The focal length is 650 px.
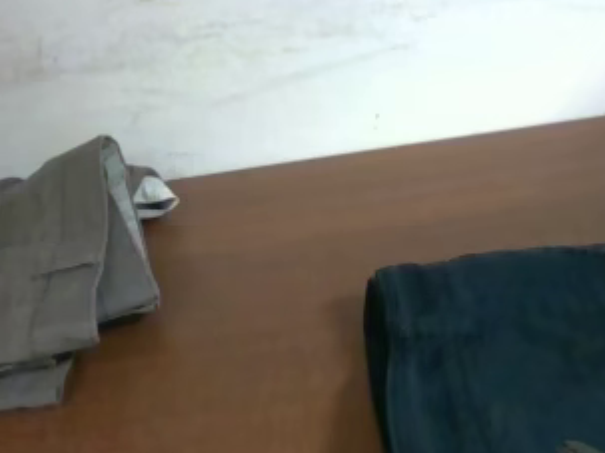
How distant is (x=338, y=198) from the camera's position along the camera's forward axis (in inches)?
21.72

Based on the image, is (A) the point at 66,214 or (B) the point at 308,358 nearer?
(B) the point at 308,358

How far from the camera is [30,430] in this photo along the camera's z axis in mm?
339

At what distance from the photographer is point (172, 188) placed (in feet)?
1.97

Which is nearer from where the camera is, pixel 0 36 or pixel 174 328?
pixel 174 328

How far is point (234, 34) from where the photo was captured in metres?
0.57

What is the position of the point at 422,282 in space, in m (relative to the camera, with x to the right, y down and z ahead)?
(0.065, 0.031, 0.368)

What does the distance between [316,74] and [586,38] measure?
0.809ft

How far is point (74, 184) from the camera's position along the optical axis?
49.0cm

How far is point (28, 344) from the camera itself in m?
0.34

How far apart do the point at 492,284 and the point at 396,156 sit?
0.869 ft

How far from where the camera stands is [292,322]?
40.7cm

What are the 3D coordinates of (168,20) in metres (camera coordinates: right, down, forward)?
(-0.117, -0.178, 0.559)

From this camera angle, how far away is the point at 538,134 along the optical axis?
62.8 cm

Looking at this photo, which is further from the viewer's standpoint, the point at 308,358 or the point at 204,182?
the point at 204,182

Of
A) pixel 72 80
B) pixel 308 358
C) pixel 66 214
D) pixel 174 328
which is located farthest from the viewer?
pixel 72 80

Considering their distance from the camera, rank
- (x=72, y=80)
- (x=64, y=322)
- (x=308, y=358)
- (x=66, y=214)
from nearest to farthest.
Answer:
(x=64, y=322), (x=308, y=358), (x=66, y=214), (x=72, y=80)

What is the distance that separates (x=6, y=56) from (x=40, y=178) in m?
0.12

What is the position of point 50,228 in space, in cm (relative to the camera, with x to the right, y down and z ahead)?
(-18.3, 0.1, 45.5)

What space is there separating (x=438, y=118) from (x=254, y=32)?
193 millimetres

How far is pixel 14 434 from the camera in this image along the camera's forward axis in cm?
33.7

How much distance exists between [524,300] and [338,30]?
32.0cm
